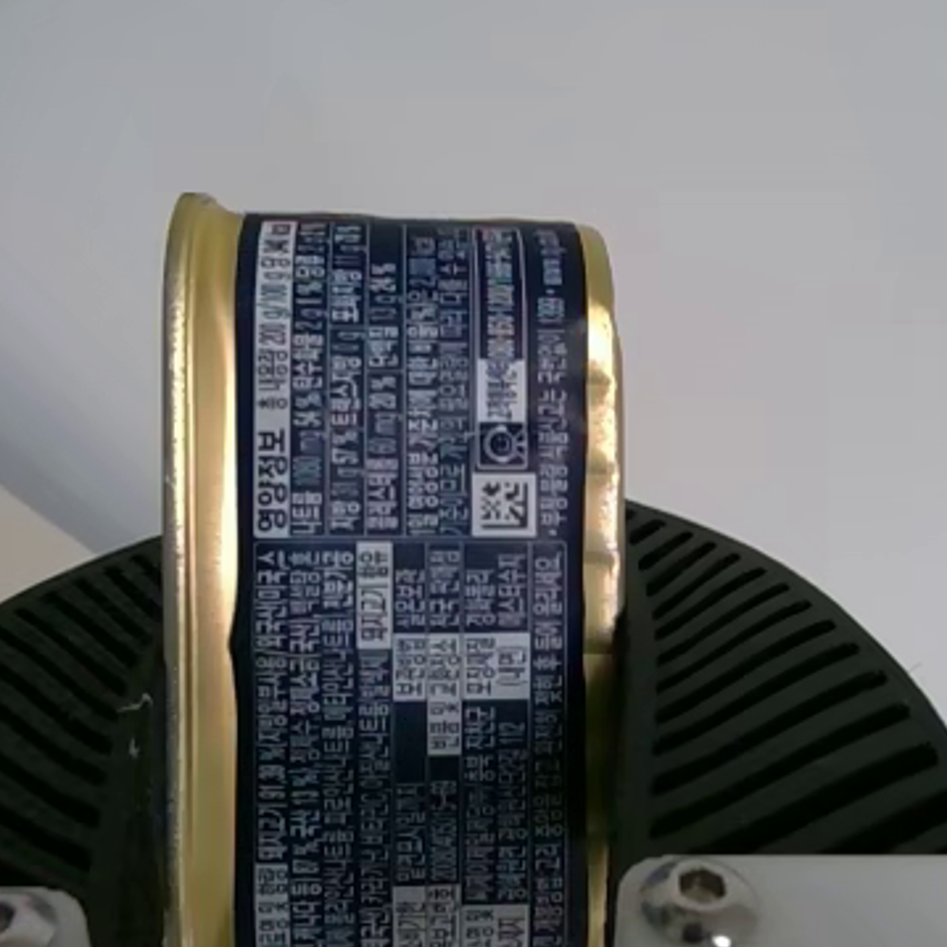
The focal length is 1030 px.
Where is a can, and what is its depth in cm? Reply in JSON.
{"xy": [394, 502], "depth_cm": 10.5}
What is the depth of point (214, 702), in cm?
10.2
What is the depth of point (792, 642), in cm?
10.4
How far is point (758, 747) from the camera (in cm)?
9.1
